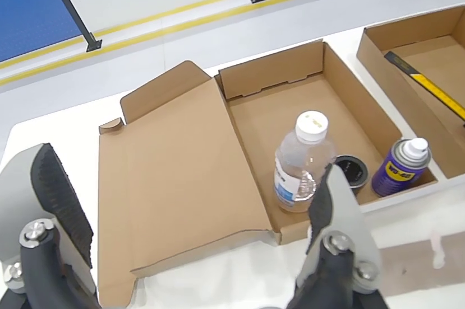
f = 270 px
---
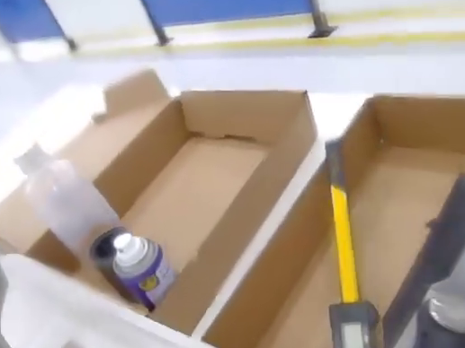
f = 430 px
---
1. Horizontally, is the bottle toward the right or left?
Left
